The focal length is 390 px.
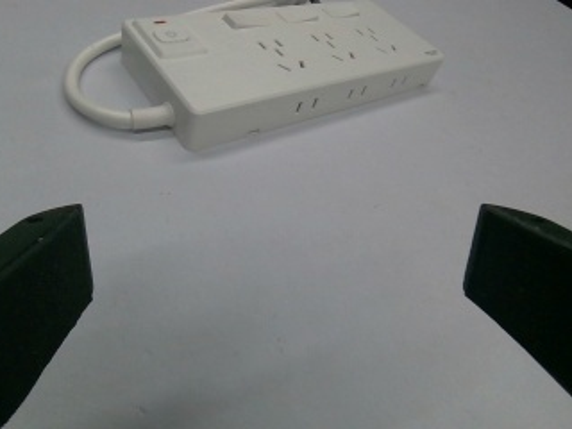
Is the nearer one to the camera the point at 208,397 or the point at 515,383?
the point at 208,397

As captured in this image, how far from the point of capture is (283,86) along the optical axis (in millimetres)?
213

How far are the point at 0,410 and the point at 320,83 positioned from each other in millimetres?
210

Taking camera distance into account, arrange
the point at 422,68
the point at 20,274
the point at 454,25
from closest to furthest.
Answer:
1. the point at 20,274
2. the point at 422,68
3. the point at 454,25

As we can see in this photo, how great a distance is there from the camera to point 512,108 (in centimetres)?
33.1

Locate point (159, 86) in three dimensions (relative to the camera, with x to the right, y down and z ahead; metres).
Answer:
(-0.065, -0.066, 0.195)

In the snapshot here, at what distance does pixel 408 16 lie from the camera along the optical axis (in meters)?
0.398

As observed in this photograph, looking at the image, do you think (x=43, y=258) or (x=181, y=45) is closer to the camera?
(x=43, y=258)

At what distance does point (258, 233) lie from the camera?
0.177 metres

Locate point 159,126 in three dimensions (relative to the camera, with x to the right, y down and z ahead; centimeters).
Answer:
(-6.5, -4.5, 19.4)

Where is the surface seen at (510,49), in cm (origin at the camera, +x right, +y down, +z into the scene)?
(23.1, -17.1, 42.1)

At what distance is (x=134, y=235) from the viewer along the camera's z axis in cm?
15.8

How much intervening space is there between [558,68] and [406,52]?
242 millimetres

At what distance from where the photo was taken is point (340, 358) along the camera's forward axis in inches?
6.00

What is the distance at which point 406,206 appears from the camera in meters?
0.218

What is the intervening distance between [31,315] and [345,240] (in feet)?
0.475

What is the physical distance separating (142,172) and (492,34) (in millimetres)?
421

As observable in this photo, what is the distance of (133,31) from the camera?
205mm

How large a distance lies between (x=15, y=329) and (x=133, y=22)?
19.8cm

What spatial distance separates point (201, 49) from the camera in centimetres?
21.1

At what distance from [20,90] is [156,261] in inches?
4.86

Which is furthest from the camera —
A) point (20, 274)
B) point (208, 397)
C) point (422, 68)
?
point (422, 68)
